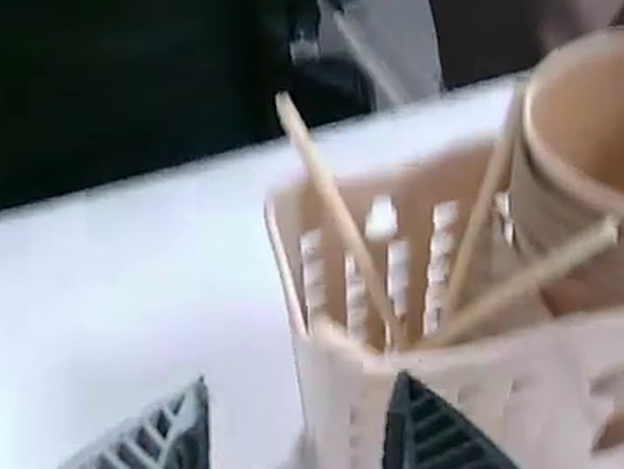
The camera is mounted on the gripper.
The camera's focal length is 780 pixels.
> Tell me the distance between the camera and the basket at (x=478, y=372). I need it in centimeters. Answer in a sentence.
From the lens, the basket at (x=478, y=372) is about 23.0 centimetres away.
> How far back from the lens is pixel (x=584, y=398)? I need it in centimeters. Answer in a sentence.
Seen from the camera, pixel (x=584, y=398) lies at a depth of 25.7 centimetres.
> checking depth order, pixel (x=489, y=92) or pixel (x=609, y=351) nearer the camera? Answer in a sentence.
Between pixel (x=489, y=92) and pixel (x=609, y=351), the one more in the foreground is pixel (x=609, y=351).
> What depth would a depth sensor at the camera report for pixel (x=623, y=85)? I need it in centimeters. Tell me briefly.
The photo places pixel (x=623, y=85) at a depth of 25.1 centimetres.
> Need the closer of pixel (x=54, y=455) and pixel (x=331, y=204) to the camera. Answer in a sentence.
Weighing pixel (x=54, y=455) against pixel (x=331, y=204) for camera distance, the nearer is pixel (x=331, y=204).
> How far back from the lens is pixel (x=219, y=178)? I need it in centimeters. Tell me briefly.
The distance between the lens and pixel (x=219, y=178) is 50.7 centimetres.
